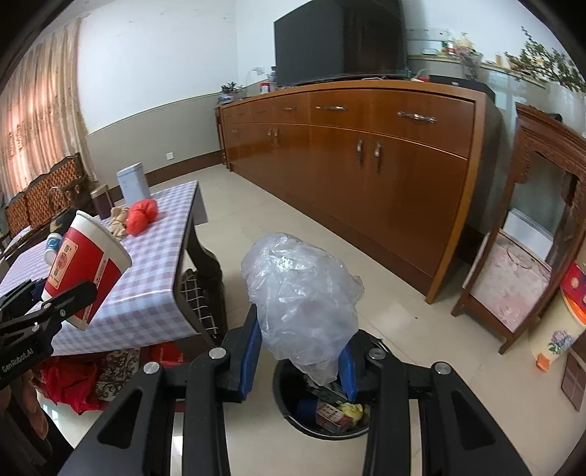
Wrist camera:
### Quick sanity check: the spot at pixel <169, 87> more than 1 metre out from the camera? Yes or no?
yes

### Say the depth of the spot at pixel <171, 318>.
around 0.281 metres

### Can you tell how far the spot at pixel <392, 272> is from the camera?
around 0.907 metres

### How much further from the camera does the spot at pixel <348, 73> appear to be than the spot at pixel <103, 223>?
around 0.397 metres

